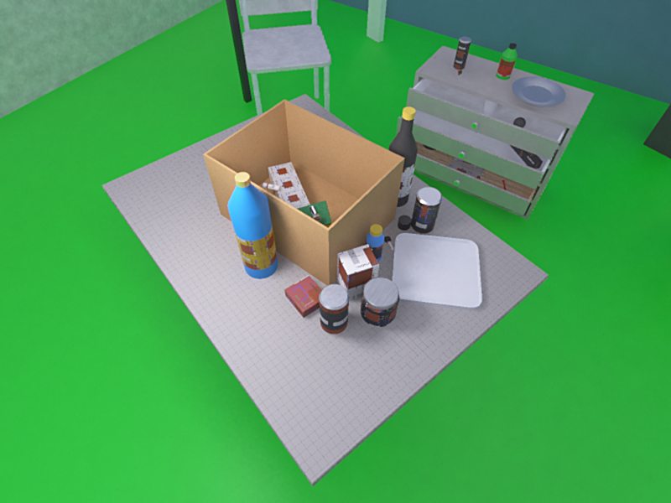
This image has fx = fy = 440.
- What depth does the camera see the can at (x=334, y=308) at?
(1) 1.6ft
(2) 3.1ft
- 2
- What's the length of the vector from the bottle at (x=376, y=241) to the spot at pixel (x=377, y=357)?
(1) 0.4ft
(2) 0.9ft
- 2
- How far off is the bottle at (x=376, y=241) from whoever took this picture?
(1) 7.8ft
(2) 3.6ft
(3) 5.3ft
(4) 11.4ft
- 2
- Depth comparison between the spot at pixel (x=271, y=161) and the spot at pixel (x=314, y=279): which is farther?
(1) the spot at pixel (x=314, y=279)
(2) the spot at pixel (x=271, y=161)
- 2
